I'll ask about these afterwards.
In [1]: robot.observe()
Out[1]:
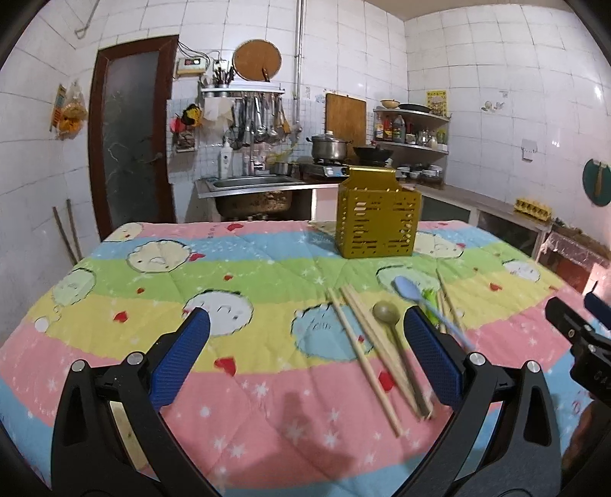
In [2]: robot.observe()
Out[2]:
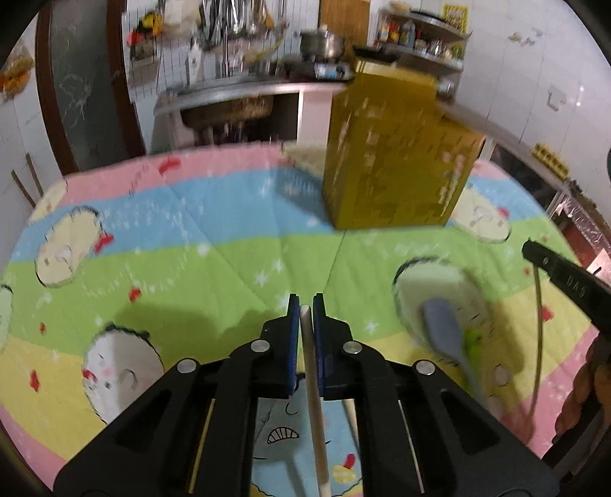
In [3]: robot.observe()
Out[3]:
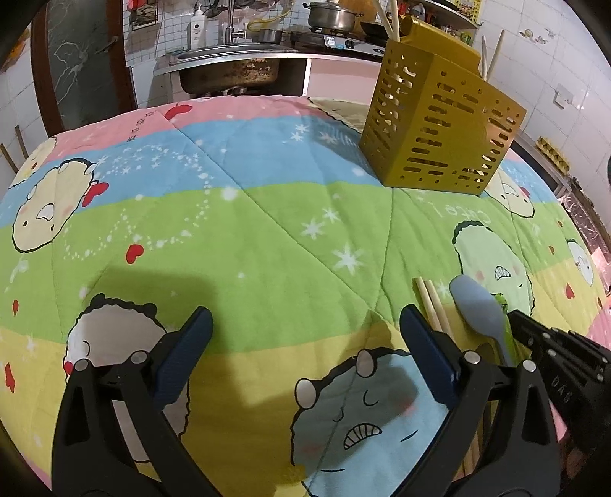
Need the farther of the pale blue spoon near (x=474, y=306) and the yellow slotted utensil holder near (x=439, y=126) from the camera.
the yellow slotted utensil holder

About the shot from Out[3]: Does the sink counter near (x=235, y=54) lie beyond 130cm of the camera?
nope

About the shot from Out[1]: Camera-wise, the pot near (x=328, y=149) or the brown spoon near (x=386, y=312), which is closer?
the brown spoon

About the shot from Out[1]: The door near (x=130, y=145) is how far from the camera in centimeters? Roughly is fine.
117cm

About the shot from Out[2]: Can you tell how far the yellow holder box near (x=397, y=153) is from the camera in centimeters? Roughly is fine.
18cm

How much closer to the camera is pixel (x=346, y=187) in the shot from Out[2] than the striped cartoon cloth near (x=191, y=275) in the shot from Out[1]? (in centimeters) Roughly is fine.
14cm

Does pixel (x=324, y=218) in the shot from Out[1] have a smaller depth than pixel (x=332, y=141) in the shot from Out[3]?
nope

